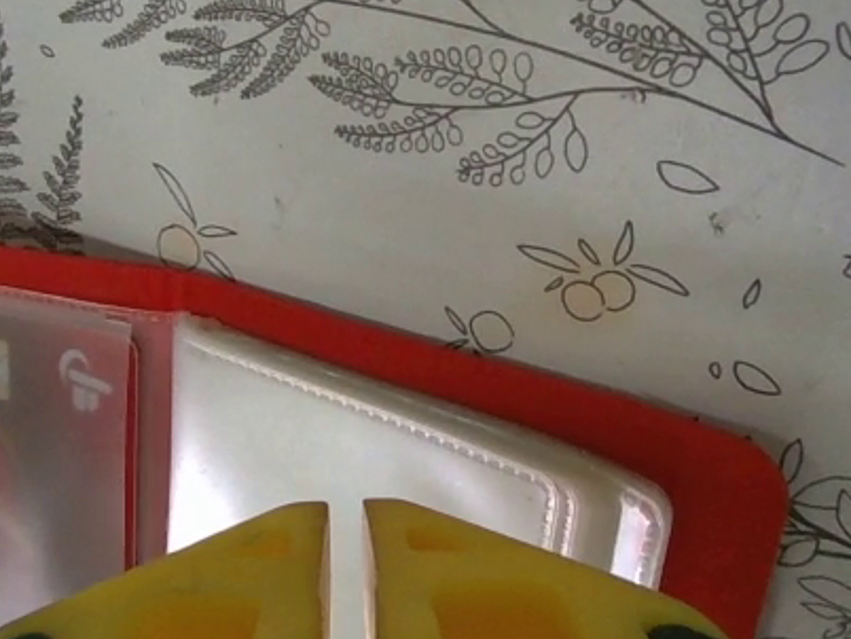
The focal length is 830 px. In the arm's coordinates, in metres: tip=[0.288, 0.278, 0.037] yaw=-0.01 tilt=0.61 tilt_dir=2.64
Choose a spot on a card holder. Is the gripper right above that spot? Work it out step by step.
Card holder: pixel (246, 439)
Going straight down, the gripper lands at: (416, 477)
Gap right in the picture ≈ -0.028 m
Gap up in the picture ≈ -0.001 m
Picture right, in the arm's axes = (cos(yaw), sin(yaw)) = (cos(-0.01), sin(-0.01)) = (1.000, -0.010)
Picture up, in the arm's axes = (-sin(yaw), cos(yaw)) = (0.010, 1.000)
Move = gap right × picture right + gap up × picture up = -0.028 × (1.000, -0.010) + (-0.001) × (0.010, 1.000) = (-0.028, -0.001) m
Target = tip + move = (0.288, 0.278) + (-0.028, -0.001) = (0.260, 0.277) m
Distance to move = √((-0.028)² + (-0.001)²) = 0.028 m
Lined up (within 0.02 m)? 0.028 ≥ 0.02, so no
